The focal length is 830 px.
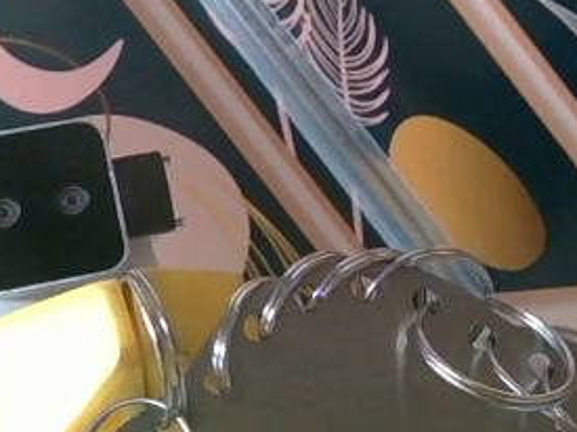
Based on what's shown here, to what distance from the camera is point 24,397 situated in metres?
0.128

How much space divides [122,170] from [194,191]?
0.618 metres

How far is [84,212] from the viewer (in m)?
0.213

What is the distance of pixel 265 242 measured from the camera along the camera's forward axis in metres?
0.856

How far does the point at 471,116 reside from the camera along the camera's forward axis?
742 mm

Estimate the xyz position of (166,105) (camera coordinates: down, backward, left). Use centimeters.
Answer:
(-11.2, -83.5, 12.4)

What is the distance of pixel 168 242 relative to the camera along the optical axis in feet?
2.677

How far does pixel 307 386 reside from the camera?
5.38 inches

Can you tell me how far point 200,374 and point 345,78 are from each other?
735mm

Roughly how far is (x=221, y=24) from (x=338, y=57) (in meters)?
0.132

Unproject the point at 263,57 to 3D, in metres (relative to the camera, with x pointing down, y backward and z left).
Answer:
(-0.164, -0.862, 0.027)

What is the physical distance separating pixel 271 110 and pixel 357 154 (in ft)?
0.327

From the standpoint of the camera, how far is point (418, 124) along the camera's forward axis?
80.5 cm

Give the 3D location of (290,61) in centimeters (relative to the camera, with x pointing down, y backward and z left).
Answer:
(-16.0, -86.9, 0.0)

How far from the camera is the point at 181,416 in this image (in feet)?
0.401

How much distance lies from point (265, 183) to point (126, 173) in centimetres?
64.7

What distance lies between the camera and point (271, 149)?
0.872m
